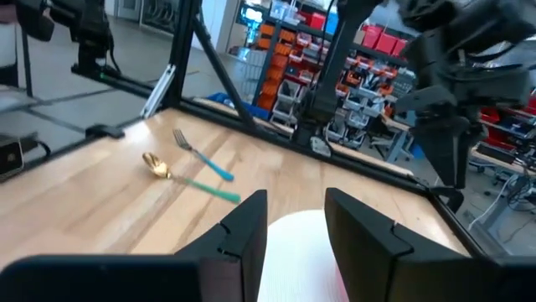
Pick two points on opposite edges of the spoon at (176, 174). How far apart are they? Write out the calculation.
Actual size ≈ 16.1 cm
Opposite edges: (143, 159), (234, 202)
Apparent size = √((234 - 143)² + (202 - 159)²) = 101 px
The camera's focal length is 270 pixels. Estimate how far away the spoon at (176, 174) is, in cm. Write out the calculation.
Depth = focal length · actual size / apparent size = 270 · 16.1 / 101 = 43.0 cm
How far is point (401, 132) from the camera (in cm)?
252.1
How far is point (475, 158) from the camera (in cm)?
222.1
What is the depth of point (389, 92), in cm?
221.5
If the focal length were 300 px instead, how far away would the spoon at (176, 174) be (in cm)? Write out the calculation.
Depth = focal length · actual size / apparent size = 300 · 16.1 / 101 = 47.8 cm
